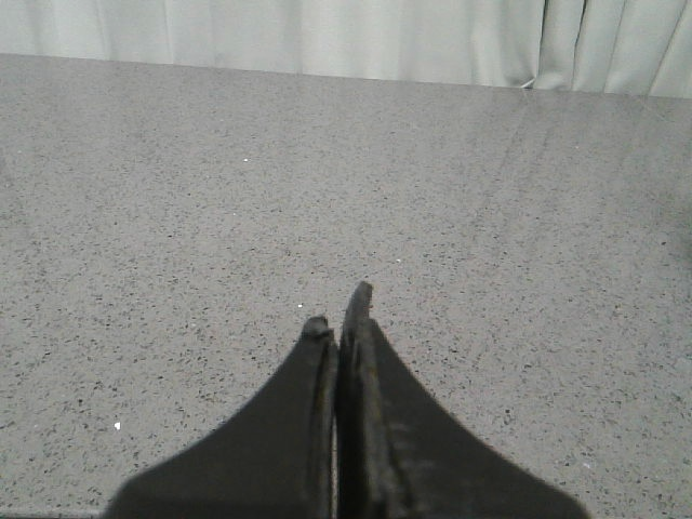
Range to the spot at pixel (264, 24)? approximately 747 millimeters
What depth would a depth sensor at the camera report for the spot at pixel (152, 212)? approximately 462 millimeters
distance from camera to the spot at pixel (411, 489)? approximately 61 millimeters
